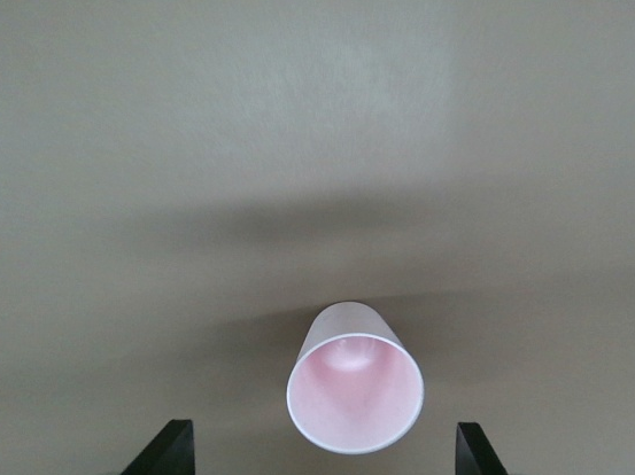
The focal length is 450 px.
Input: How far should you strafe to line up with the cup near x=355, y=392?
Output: 10 millimetres to the right to line up with the cup near x=355, y=392.
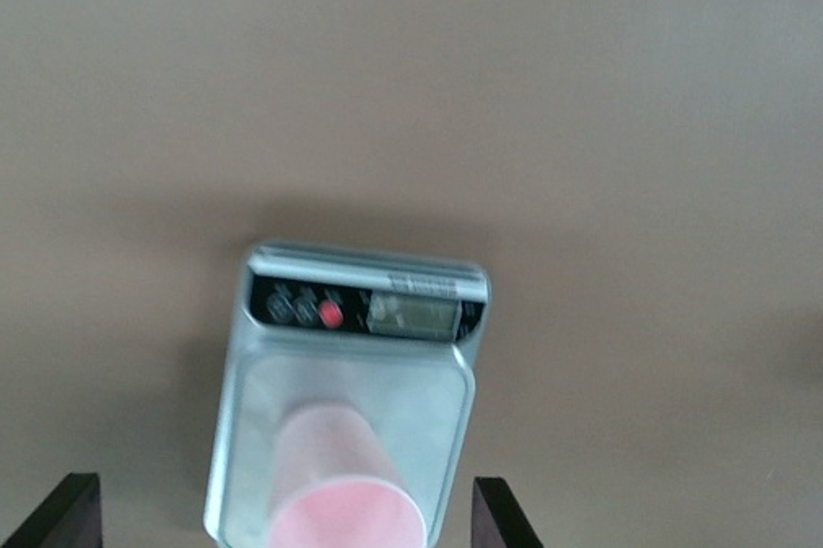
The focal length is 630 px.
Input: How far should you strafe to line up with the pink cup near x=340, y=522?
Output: 16 millimetres to the right to line up with the pink cup near x=340, y=522.
